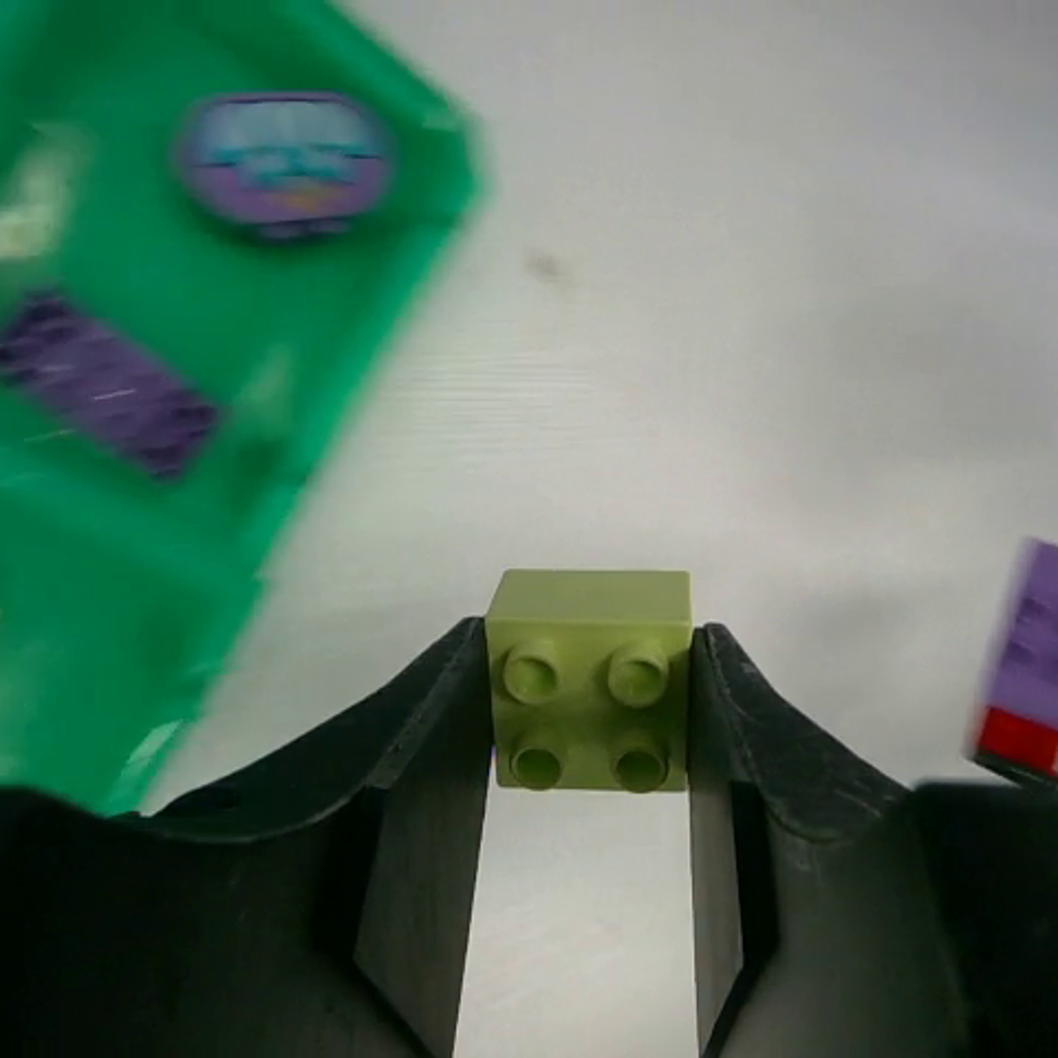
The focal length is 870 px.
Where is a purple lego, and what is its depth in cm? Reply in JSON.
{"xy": [58, 353], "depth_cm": 25.2}
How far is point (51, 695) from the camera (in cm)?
27.3
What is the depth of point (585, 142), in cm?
36.1
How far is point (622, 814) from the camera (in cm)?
42.1
